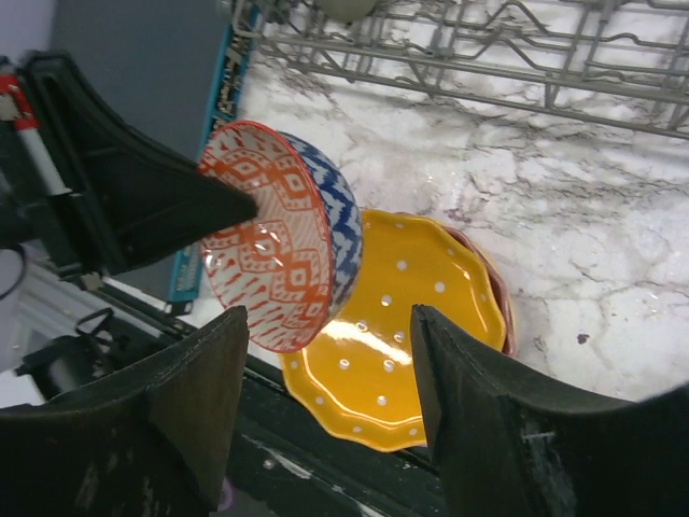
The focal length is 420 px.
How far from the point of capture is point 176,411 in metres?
0.088

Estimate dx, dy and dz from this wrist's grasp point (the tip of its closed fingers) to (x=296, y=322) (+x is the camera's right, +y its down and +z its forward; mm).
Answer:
(-22, 14, 81)

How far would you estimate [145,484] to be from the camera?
2.94 inches

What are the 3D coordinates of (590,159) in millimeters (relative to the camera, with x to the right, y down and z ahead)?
(200, -84, 344)

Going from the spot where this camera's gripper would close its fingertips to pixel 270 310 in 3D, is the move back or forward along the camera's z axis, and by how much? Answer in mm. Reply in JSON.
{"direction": "forward", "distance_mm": 98}

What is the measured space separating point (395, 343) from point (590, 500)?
31.0 cm

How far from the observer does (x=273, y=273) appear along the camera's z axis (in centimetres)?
26.2

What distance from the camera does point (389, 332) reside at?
0.357 metres

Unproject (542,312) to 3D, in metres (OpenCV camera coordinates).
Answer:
(0.165, 0.044, 0.357)

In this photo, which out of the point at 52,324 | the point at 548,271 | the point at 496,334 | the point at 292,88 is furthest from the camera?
the point at 52,324

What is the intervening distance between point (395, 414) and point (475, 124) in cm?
26.4

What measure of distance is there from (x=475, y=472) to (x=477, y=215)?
32.2 cm

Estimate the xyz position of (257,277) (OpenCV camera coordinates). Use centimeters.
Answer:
(-5.5, 1.0, 26.0)

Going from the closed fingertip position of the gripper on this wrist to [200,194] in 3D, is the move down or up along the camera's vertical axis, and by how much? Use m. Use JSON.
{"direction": "up", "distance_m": 0.056}

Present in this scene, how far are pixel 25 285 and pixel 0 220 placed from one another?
22.13 inches

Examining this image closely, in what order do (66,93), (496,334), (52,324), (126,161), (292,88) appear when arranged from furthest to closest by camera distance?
(52,324) > (292,88) > (496,334) > (126,161) > (66,93)

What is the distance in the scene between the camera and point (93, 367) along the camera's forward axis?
0.410m

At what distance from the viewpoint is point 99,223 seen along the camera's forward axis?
196 millimetres

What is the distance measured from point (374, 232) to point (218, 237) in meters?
0.145

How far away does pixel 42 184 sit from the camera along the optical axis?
0.175 meters

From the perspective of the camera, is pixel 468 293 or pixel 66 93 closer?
pixel 66 93

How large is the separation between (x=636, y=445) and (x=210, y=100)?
47.6cm

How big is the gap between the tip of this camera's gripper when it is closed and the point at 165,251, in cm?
12.5

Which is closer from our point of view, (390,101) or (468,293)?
(468,293)

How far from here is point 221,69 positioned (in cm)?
44.0

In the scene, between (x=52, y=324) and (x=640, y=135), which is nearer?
(x=640, y=135)

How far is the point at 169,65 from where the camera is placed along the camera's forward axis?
0.465 meters
